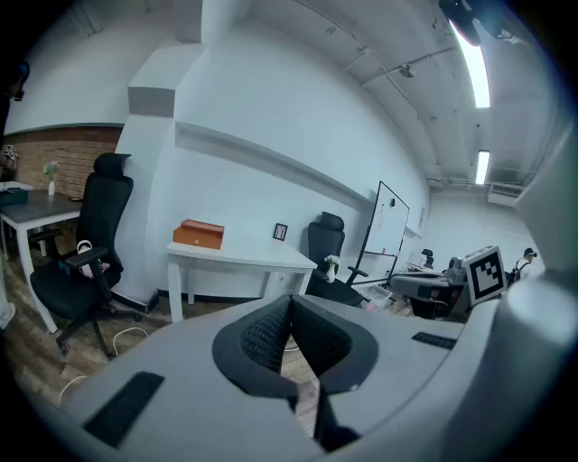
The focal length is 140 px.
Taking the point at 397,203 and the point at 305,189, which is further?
the point at 397,203

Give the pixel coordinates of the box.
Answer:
[199,235]

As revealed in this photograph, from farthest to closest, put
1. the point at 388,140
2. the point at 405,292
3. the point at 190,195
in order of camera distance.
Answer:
the point at 388,140, the point at 190,195, the point at 405,292

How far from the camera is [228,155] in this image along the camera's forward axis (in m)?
1.074

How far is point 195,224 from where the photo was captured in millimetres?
760

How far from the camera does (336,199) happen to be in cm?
167.1

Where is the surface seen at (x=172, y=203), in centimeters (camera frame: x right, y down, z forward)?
(-102.4, -23.2, 95.4)

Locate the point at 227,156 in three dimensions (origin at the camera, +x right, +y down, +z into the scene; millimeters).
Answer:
(-567, -663, 1074)

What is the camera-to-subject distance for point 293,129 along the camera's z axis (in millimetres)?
1109

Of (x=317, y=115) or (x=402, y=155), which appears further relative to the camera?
(x=402, y=155)

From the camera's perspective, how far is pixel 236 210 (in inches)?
47.56

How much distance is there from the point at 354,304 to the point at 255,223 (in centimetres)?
125.9

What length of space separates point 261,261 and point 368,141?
2102 mm

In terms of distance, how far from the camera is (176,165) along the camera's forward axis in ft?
2.971

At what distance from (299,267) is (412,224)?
3537 mm

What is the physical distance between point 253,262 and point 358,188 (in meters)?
1.564

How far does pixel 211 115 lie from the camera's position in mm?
799

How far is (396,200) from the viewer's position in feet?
5.999
